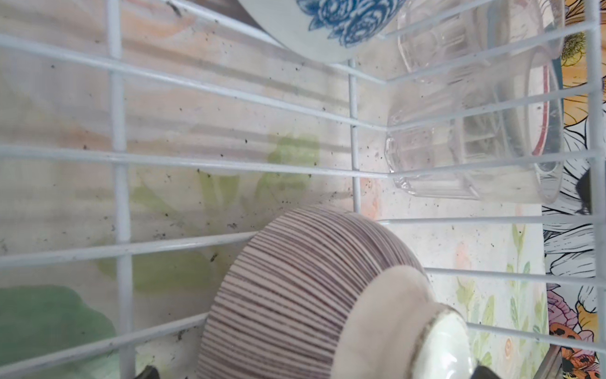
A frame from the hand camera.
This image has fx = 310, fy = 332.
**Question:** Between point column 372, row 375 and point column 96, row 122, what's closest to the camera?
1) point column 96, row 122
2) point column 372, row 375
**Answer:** 2

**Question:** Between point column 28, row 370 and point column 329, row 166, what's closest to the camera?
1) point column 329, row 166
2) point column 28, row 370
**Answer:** 2

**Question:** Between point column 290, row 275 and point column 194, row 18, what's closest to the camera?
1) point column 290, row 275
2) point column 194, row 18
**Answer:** 1

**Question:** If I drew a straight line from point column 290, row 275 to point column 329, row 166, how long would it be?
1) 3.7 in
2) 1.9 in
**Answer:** 1

